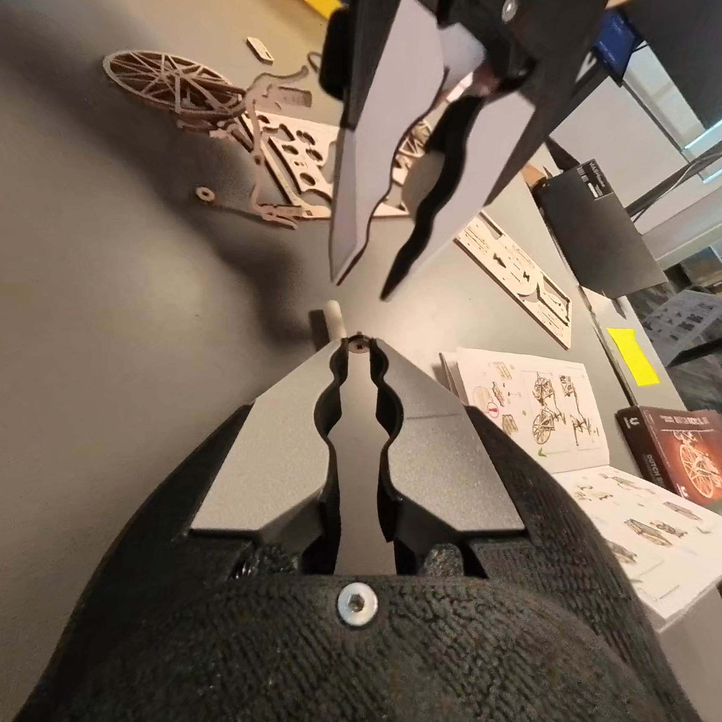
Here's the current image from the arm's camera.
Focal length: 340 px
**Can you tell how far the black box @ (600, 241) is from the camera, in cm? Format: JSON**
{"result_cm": 51.5}

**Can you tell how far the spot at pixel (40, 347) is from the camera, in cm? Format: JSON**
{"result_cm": 11.6}

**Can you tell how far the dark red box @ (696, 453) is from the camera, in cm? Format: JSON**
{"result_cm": 33.9}

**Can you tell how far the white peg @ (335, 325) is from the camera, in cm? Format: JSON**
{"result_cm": 18.1}

